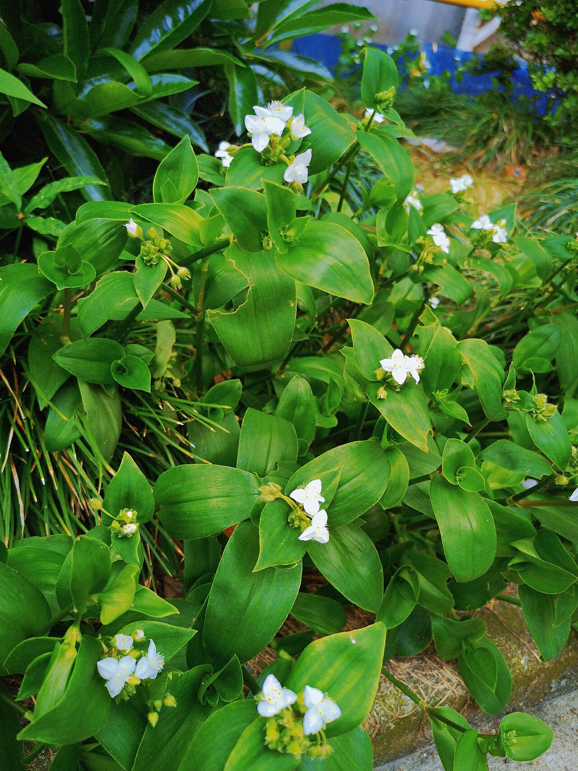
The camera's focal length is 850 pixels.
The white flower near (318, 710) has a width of 0.017m.
